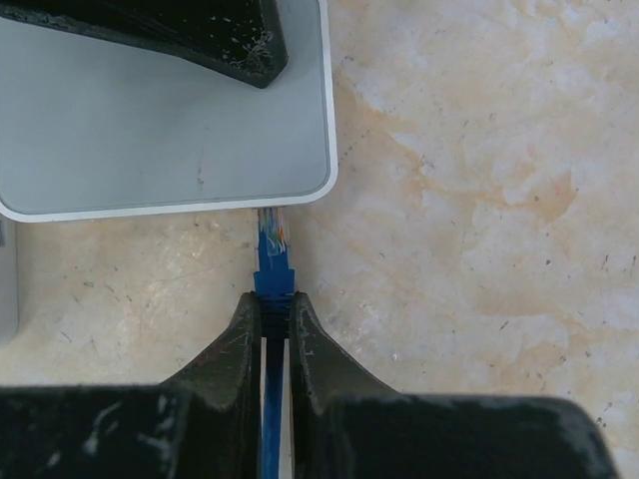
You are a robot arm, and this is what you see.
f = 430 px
Prompt: Estimate the real-world distance between the surface at 12,263 and the surface at 614,394.
Response: Somewhere around 0.226 meters.

Prompt: Please compare the surface at 145,457 and the surface at 238,354 and say which is nearer to the camera.
Response: The surface at 145,457, I think.

Prompt: Which is farther away in this picture, the surface at 96,66 or the surface at 436,116?
Response: The surface at 436,116 lies farther out.

